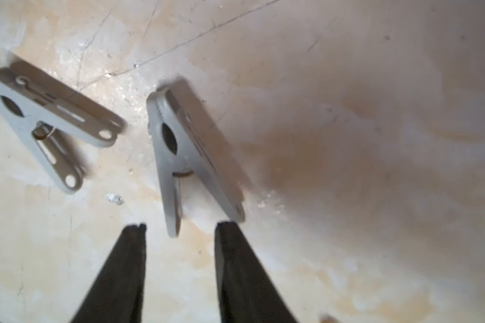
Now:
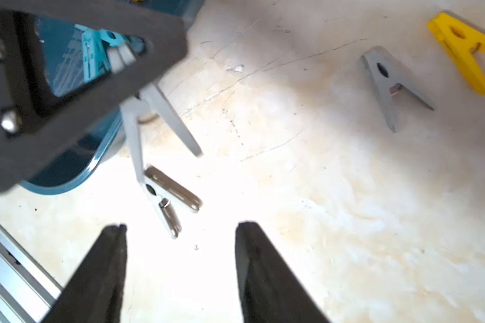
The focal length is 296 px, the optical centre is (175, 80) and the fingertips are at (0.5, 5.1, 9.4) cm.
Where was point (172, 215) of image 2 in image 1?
[69, 150]
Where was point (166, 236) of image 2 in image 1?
[58, 184]
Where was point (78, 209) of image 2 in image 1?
out of view
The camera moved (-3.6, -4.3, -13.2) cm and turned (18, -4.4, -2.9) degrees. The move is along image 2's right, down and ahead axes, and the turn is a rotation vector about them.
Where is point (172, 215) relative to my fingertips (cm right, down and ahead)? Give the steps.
In image 1: (69, 150)
Lens distortion: small
Without the rotation = (69, 150) rotated by (-18, 4.4, 2.9) degrees = (76, 251)
Disparity in x = 76 - 172 = -96 px
Pixels from centre = 76 - 175 = -99 px
Depth = (focal length · move right - pixels from centre · move ahead) / disparity = (296 · (-3.6) - (-99) · (-13.2)) / (-96) = (-1065.6 - 1306.8) / (-96) = -2372.4 / (-96) = 24.7 cm
Right of the camera ≈ -0.2 cm
Down from the camera ≈ 10.5 cm
Offset = (right, down, depth) - fingertips = (-0.2, 10.5, 24.7) - (0.5, 5.1, 9.4) = (-0.7, 5.4, 15.3) cm
Between the fingers? no
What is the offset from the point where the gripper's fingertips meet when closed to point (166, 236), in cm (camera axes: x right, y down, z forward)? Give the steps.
In image 1: (58, 184)
Lens distortion: small
Without the rotation = (58, 184) rotated by (-18, 4.4, 2.9) degrees = (57, 293)
Disparity in x = 57 - 166 = -109 px
Pixels from centre = 57 - 175 = -118 px
Depth = (focal length · move right - pixels from centre · move ahead) / disparity = (296 · (-3.6) - (-118) · (-13.2)) / (-109) = (-1065.6 - 1557.6) / (-109) = -2623.2 / (-109) = 24.1 cm
Right of the camera ≈ -0.7 cm
Down from the camera ≈ 11.9 cm
Offset = (right, down, depth) - fingertips = (-0.7, 11.9, 24.1) - (0.5, 5.1, 9.4) = (-1.2, 6.8, 14.7) cm
Between the fingers? no
